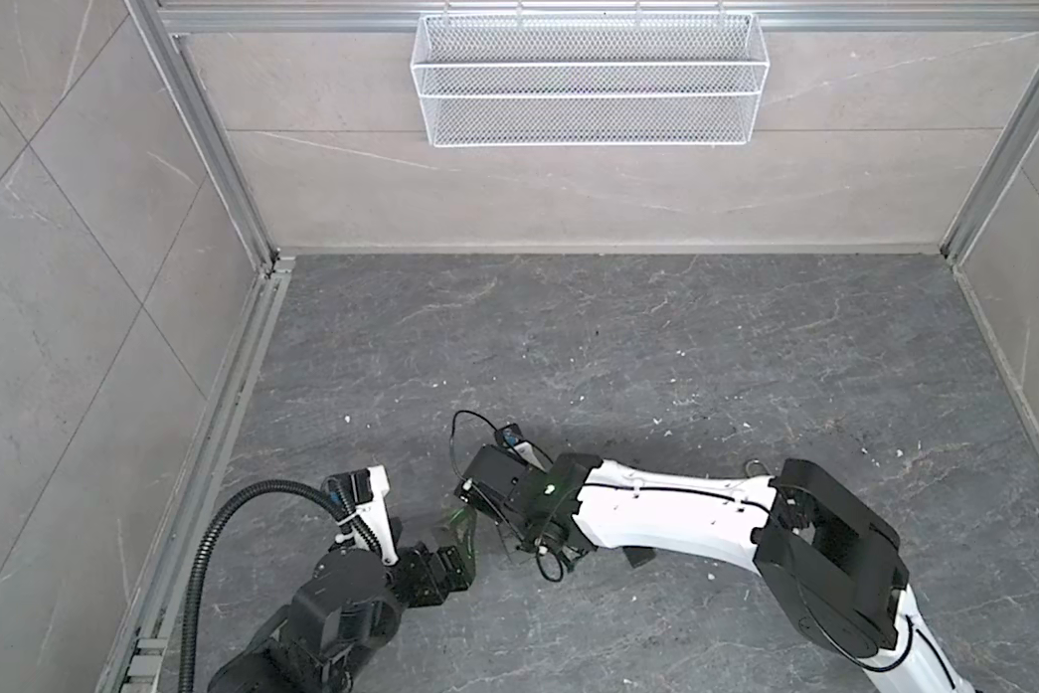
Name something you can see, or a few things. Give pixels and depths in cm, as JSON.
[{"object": "white wire mesh basket", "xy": [484, 89], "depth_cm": 102.3}]
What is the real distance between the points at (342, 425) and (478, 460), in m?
0.39
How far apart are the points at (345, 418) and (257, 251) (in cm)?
39.3
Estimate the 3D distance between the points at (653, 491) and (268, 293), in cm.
86.1
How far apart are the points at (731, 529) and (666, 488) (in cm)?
7.2
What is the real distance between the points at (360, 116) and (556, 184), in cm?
31.3
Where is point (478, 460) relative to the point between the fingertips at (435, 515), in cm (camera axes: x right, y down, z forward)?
5.3, -7.0, -5.8
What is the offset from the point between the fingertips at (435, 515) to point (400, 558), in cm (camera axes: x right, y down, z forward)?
-1.2, 0.9, -10.7
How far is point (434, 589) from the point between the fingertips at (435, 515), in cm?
11.1
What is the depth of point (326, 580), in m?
0.56
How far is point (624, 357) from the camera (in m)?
1.09
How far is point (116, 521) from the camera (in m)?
0.89
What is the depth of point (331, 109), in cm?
105.9
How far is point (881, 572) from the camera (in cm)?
54.0
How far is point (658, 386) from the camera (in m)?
1.06
